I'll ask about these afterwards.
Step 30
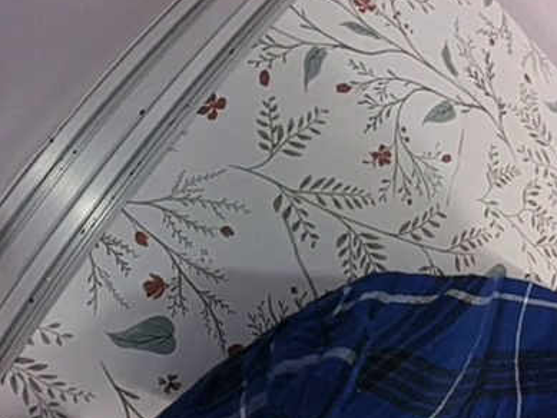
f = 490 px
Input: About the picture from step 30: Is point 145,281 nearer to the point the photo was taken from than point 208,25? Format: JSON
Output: {"value": true}
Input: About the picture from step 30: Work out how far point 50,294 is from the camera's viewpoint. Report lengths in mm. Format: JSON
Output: {"value_mm": 218}
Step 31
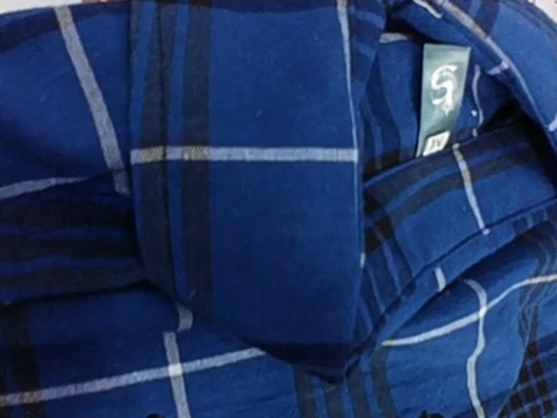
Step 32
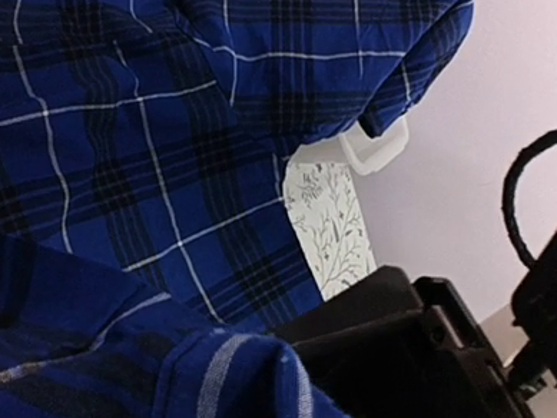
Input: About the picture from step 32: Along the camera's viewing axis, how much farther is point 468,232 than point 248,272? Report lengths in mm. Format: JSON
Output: {"value_mm": 308}
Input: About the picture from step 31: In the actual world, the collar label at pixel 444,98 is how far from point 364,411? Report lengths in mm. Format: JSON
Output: {"value_mm": 103}
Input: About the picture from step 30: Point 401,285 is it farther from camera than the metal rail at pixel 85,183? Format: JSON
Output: {"value": true}
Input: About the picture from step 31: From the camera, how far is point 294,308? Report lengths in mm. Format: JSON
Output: {"value_mm": 106}
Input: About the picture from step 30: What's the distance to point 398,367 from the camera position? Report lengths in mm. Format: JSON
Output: {"value_mm": 248}
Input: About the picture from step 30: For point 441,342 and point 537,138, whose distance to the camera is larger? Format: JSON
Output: {"value": "point 537,138"}
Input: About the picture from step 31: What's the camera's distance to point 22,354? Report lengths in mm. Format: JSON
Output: {"value_mm": 106}
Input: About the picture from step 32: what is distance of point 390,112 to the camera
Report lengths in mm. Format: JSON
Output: {"value_mm": 494}
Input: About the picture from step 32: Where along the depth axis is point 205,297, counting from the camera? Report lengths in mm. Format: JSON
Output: {"value_mm": 396}
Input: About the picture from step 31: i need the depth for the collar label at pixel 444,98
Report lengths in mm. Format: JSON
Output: {"value_mm": 147}
